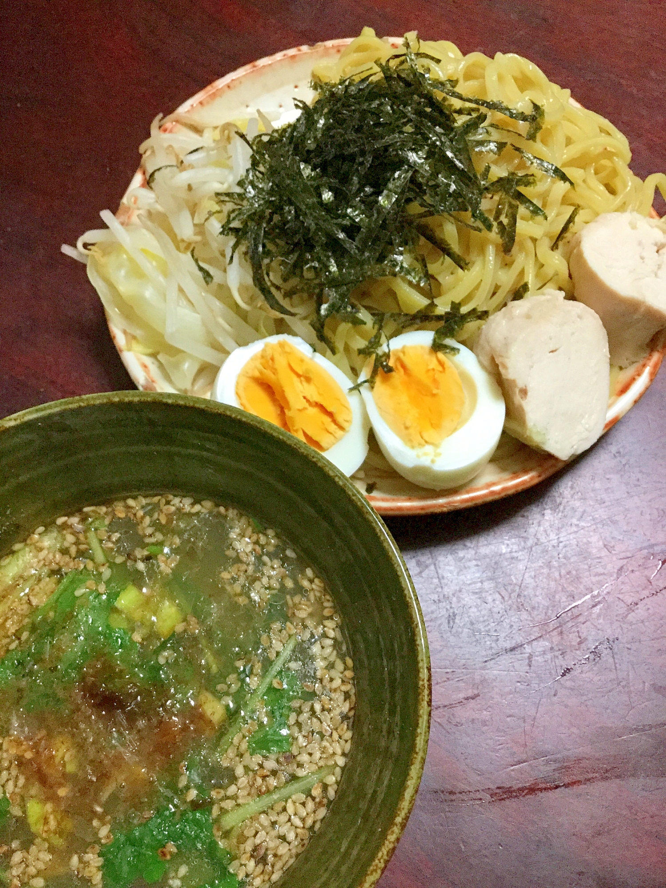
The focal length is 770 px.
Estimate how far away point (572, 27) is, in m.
0.342
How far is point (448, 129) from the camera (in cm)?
27.3
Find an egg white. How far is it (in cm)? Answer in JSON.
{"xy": [459, 442], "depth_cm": 25.6}
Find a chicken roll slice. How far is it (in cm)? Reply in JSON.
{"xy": [549, 371], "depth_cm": 26.0}
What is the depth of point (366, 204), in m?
0.269
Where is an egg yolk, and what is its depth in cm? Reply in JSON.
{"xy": [294, 394], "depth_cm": 26.1}
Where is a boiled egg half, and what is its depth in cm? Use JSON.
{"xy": [434, 412], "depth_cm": 26.1}
